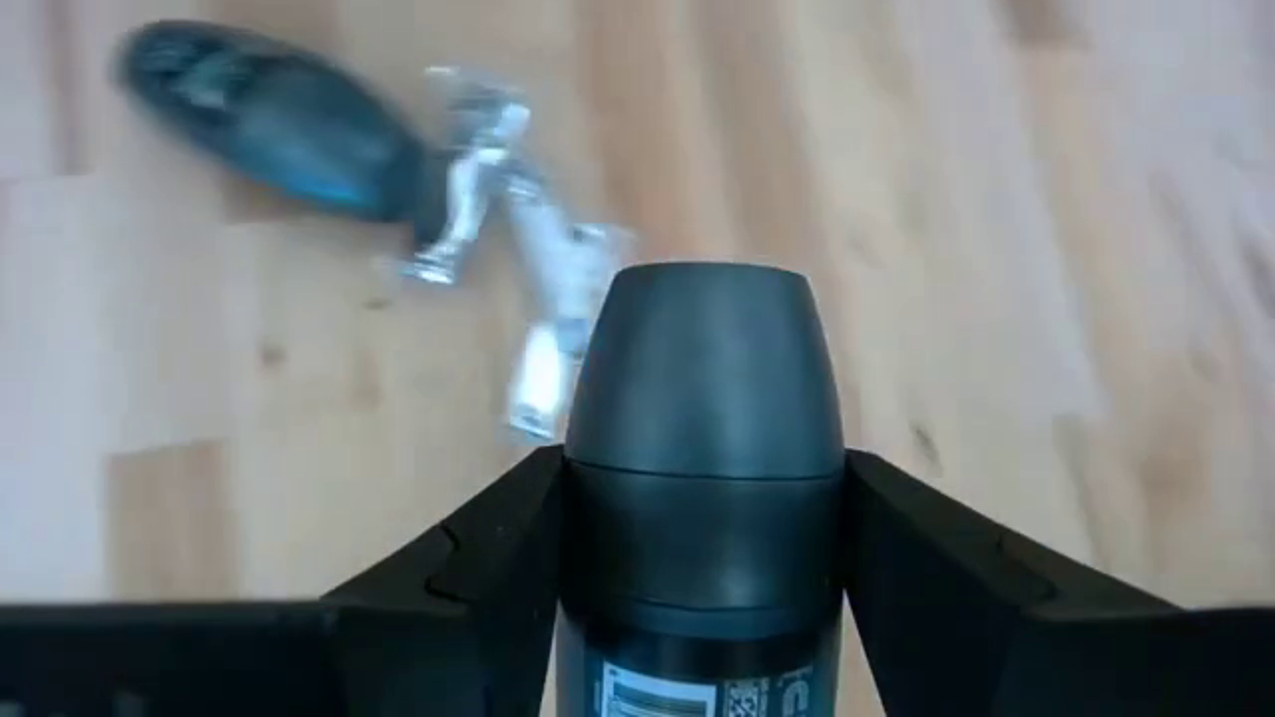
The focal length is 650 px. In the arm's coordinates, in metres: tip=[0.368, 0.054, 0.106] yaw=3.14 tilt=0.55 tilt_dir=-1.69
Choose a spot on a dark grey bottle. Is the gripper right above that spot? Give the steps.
Dark grey bottle: pixel (702, 427)
Spot straight below the gripper: (699, 473)
Gap right in the image ≈ -0.003 m
Gap up in the image ≈ 0.006 m
Image right, in the arm's axes = (cos(yaw), sin(yaw)) = (cos(3.14), sin(3.14)) = (-1.000, 0.002)
Image up, in the arm's axes = (-sin(yaw), cos(yaw)) = (-0.002, -1.000)
Move = gap right × image right + gap up × image up = -0.003 × (-1.000, 0.002) + 0.006 × (-0.002, -1.000) = (0.003, -0.006) m
Target = tip + move = (0.368, 0.054) + (0.003, -0.006) = (0.371, 0.048) m
Length of the move = √(0.003² + (-0.006)²) = 0.007 m
Lined up (within 0.02 m)? 0.007 < 0.02, so yes
